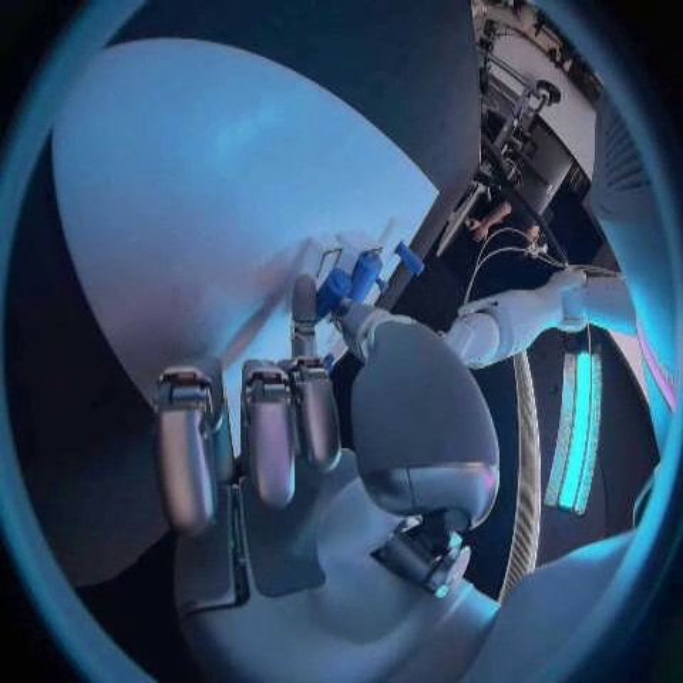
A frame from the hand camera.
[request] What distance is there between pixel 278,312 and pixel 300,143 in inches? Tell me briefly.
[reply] roughly 3.8 inches
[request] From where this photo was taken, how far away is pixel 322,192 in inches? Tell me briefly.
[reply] Close to 3.9 inches.
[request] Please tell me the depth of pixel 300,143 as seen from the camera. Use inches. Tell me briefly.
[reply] It's roughly 2.7 inches from the lens.
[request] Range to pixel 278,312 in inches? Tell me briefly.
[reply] Roughly 5.6 inches from the viewpoint.
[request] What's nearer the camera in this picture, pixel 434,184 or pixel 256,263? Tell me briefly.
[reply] It looks like pixel 256,263 is nearer.
